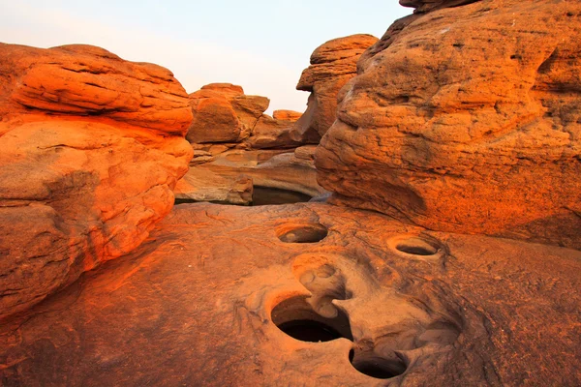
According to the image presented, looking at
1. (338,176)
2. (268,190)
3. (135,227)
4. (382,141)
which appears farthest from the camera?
(268,190)

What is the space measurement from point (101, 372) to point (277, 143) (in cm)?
1222

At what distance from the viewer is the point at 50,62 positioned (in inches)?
145

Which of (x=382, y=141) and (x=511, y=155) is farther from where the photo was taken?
(x=382, y=141)

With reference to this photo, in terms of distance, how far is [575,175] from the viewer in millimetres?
3832

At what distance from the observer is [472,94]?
413 centimetres

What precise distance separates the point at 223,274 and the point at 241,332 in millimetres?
1000

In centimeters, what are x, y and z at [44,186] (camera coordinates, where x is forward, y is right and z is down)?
(296, -220, -6)

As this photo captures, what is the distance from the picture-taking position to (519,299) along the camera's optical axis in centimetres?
300

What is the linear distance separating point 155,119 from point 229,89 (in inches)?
568

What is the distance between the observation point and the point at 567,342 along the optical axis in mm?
2449

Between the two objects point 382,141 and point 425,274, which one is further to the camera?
point 382,141

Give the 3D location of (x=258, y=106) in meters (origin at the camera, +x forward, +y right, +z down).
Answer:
(15.56, -1.52, -4.06)

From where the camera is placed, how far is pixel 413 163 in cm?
461

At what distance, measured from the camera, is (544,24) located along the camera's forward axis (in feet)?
12.7

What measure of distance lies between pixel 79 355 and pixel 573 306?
13.4ft

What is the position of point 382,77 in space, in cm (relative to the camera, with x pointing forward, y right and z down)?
(495, 136, -172)

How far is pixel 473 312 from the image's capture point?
2912 millimetres

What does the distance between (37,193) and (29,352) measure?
4.23 feet

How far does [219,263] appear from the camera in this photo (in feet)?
13.1

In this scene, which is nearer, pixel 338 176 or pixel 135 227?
pixel 135 227

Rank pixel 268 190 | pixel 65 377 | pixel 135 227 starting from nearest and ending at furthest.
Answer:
1. pixel 65 377
2. pixel 135 227
3. pixel 268 190

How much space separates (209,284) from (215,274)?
22cm
